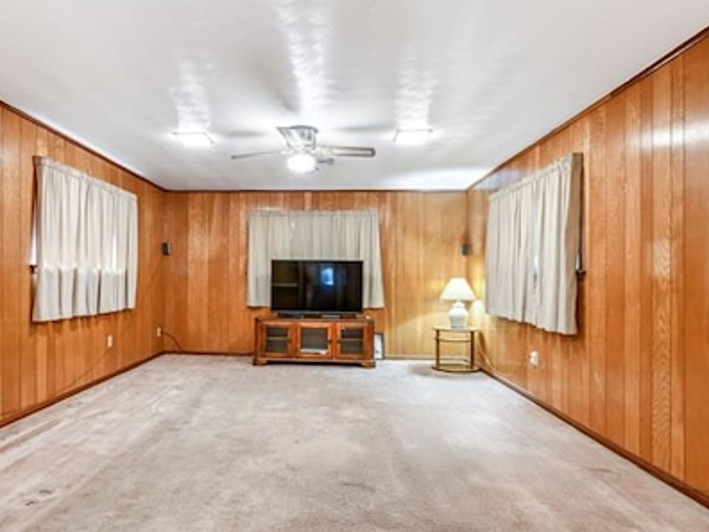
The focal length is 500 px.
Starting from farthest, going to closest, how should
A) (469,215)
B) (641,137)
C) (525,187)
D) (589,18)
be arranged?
(469,215), (525,187), (641,137), (589,18)

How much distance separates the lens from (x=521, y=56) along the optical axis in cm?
309

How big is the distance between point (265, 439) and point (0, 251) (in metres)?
2.44

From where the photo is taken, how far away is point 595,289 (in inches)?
157

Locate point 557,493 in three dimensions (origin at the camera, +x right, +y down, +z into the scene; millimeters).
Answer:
(1072, 1229, 2875)

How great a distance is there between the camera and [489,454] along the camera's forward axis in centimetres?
347

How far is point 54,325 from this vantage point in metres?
4.24

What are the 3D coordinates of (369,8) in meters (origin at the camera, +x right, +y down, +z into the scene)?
(0.06, -1.23, 2.46)

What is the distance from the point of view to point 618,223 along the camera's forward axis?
3.72m

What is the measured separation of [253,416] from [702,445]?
2.93 m

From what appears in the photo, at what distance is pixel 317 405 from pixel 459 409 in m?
1.26

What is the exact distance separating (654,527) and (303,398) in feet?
9.70

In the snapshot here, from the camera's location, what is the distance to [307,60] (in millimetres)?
2972

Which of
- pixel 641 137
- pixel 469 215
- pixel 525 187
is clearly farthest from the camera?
pixel 469 215

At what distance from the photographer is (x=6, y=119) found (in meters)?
3.58

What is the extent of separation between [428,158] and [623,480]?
3496 millimetres

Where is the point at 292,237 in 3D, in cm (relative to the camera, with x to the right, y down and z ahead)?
(-94, -42, 733)

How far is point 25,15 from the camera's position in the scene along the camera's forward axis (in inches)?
91.9

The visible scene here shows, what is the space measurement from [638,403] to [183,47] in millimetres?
3491

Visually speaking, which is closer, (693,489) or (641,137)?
(693,489)

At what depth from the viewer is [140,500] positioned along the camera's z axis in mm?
2463

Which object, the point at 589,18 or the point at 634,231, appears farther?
the point at 634,231

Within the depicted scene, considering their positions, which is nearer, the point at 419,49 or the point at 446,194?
the point at 419,49
